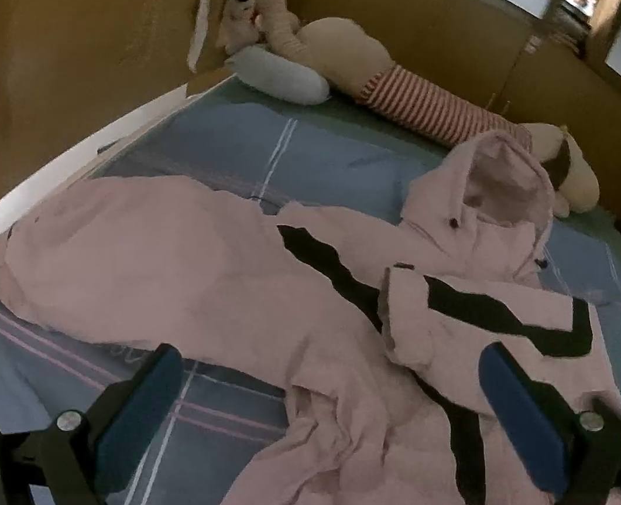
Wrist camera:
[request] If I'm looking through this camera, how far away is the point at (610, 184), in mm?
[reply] The range from the camera to the point at (610, 184) is 1128 millimeters.
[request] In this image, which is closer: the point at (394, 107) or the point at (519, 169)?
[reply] From the camera's viewpoint, the closer of the point at (394, 107) and the point at (519, 169) is the point at (519, 169).
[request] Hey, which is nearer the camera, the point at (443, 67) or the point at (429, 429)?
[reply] Of the point at (443, 67) and the point at (429, 429), the one in front from the camera's view is the point at (429, 429).
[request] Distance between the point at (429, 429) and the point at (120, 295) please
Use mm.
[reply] The straight-line distance between the point at (429, 429) and the point at (120, 295) is 296 millimeters.
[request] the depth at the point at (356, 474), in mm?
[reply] The distance between the lens and the point at (356, 474) is 232 millimeters.
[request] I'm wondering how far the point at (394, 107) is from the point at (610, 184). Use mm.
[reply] The point at (610, 184) and the point at (394, 107) are 1085 millimeters apart.
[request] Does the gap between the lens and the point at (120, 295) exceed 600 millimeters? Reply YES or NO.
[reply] NO
